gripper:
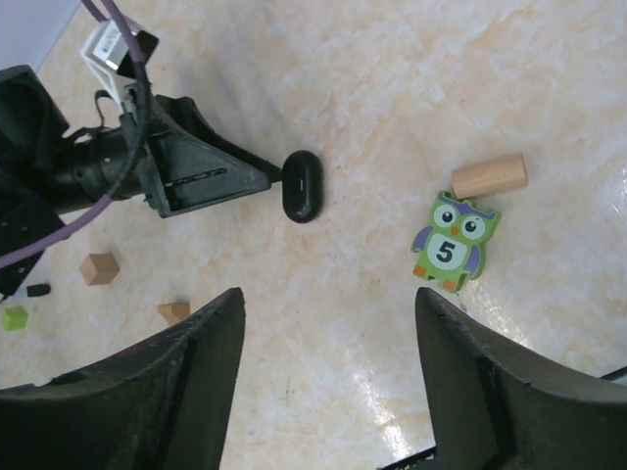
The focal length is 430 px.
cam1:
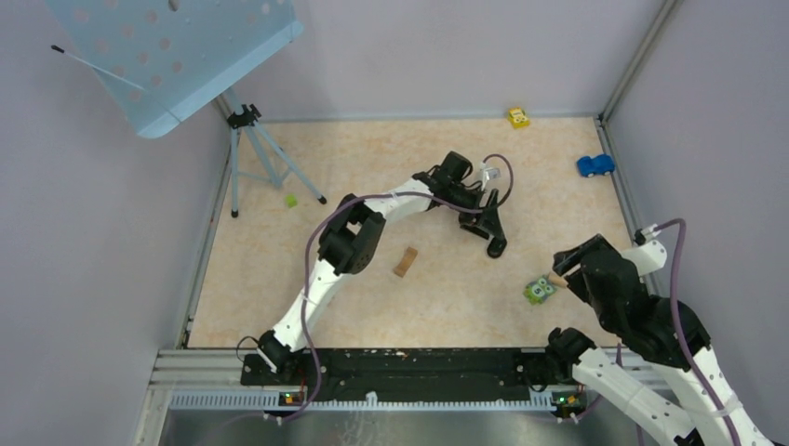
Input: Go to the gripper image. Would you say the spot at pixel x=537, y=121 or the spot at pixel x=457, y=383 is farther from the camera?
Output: The spot at pixel x=537, y=121.
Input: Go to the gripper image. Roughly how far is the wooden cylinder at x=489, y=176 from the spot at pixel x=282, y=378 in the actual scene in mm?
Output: Approximately 273 mm.
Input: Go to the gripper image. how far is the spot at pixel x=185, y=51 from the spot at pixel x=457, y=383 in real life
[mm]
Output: Approximately 513 mm.
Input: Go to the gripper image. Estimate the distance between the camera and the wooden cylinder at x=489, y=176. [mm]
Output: Approximately 297 mm.
